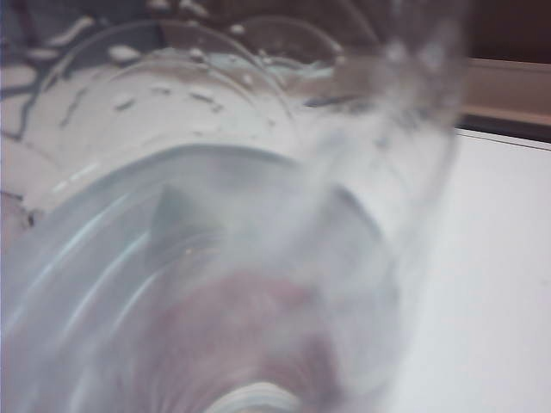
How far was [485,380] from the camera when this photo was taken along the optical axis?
0.183 m

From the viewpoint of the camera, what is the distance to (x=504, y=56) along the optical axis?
0.491m

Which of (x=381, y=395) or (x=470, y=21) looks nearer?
(x=381, y=395)

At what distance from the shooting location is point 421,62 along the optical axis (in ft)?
1.719

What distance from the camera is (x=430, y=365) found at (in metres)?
0.193

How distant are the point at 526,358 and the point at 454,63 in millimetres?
424

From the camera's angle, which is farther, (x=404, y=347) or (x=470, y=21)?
(x=470, y=21)

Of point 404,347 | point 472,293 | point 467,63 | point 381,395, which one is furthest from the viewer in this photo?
point 467,63

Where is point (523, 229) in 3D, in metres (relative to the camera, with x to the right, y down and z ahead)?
(0.172, 0.017, 0.279)

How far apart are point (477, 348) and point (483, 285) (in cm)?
4.9

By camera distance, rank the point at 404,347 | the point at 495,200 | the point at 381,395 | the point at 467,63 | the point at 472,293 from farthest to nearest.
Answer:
the point at 467,63 > the point at 495,200 > the point at 472,293 > the point at 404,347 > the point at 381,395

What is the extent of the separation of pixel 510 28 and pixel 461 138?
18.0 centimetres

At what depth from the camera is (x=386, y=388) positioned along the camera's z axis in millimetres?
185

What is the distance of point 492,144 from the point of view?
398 millimetres

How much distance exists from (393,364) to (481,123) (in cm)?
35.0

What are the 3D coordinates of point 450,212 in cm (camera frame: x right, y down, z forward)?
(13.1, 0.6, 30.2)

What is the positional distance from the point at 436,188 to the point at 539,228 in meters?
0.082

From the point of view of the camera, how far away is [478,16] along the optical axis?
0.494 meters

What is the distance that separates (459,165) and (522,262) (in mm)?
138

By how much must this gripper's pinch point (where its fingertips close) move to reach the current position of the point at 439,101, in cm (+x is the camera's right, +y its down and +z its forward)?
(21.3, -17.0, 40.8)

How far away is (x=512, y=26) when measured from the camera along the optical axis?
476 millimetres

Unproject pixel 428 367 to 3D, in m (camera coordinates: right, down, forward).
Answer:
(0.072, 0.079, 0.191)

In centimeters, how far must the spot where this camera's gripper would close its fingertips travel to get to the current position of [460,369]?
14.0

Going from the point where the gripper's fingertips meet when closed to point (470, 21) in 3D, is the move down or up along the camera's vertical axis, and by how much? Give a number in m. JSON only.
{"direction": "up", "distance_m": 0.272}

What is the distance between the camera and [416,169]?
372 mm

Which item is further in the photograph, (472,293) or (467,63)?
(467,63)
